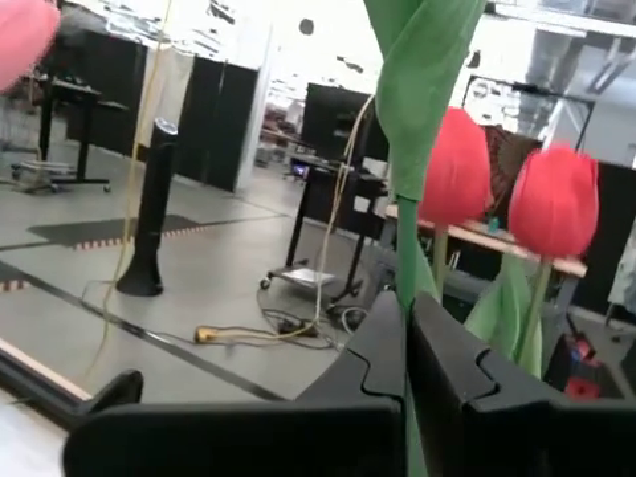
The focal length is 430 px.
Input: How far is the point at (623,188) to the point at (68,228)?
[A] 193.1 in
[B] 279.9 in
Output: A
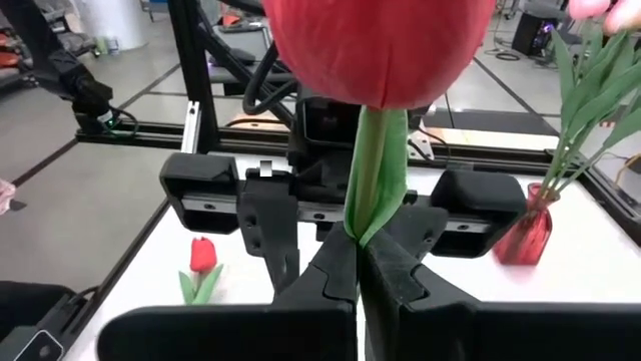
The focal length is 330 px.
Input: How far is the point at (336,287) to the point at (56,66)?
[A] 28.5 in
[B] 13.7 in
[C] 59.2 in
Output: A
